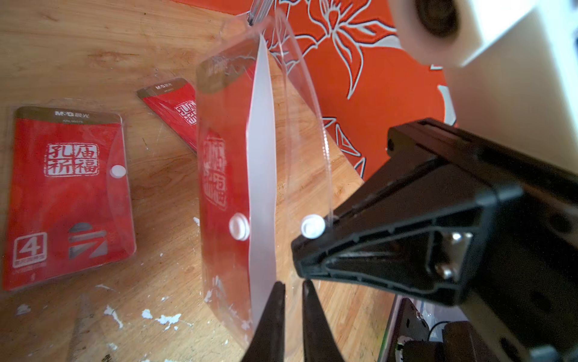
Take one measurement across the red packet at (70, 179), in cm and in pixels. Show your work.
Actual size ~ 16.1 cm
Edge pixels: (69, 273), (71, 109)
Apparent size = sqrt((71 - 69)**2 + (273 - 109)**2) = 164 px
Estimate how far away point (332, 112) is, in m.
0.581
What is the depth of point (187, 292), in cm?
20.9
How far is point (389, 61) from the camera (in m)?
0.462
